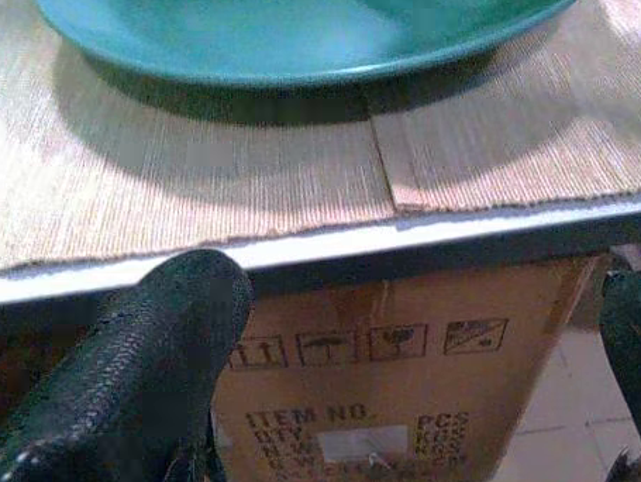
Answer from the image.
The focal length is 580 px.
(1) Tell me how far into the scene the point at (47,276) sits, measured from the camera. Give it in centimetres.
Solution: 17.9
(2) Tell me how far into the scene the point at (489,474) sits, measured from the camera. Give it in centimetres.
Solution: 77.9
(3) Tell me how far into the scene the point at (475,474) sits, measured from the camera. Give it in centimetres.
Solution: 77.9
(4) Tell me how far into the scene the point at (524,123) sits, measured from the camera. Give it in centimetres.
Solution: 19.6
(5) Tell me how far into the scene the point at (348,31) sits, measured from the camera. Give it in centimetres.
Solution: 23.6
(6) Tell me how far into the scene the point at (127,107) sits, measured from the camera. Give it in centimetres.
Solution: 22.3
